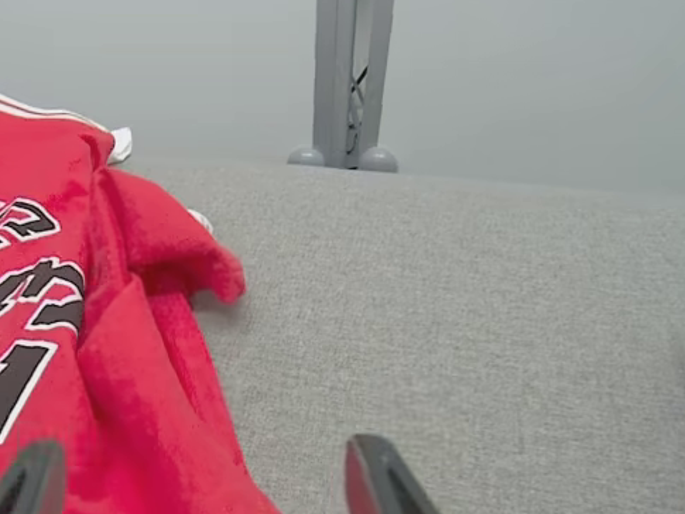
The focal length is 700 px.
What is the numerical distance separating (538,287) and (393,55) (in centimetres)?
40.6

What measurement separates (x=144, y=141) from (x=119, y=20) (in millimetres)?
120

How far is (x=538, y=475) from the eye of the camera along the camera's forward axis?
248 mm

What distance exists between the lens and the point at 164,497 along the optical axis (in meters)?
0.203

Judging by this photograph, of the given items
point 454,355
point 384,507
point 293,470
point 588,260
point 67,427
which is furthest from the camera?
point 588,260

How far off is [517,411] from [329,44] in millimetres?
492

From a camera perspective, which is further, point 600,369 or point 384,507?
point 600,369

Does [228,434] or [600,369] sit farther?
[600,369]

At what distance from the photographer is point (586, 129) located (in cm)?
71.3

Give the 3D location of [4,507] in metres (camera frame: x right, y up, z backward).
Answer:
(-0.042, -0.031, -0.077)

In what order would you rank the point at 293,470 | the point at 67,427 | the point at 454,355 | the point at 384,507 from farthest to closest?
the point at 454,355 > the point at 293,470 > the point at 67,427 > the point at 384,507

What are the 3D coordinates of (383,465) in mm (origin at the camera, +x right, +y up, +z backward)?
(6, -29, -95)

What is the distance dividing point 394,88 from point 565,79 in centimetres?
14.5

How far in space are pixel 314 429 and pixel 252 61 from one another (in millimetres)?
511

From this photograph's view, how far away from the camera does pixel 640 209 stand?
43.3 centimetres

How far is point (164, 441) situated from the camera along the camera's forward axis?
0.694ft

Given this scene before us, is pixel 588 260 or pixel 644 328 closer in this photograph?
pixel 644 328

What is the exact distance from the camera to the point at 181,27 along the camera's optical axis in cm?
67.9

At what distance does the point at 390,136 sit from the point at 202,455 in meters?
0.565

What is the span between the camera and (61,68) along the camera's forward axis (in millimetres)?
702

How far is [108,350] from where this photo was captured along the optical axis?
23.5cm

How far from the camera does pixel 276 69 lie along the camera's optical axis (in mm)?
699

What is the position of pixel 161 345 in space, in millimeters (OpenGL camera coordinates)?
(-67, -32, -251)
